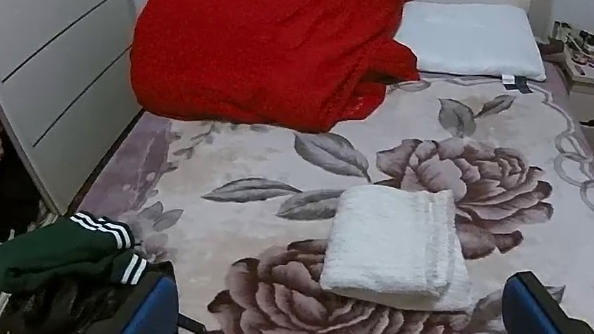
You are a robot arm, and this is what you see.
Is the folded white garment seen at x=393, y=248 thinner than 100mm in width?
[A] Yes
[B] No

[B] No

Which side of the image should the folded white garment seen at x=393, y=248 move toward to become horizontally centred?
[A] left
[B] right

[A] left

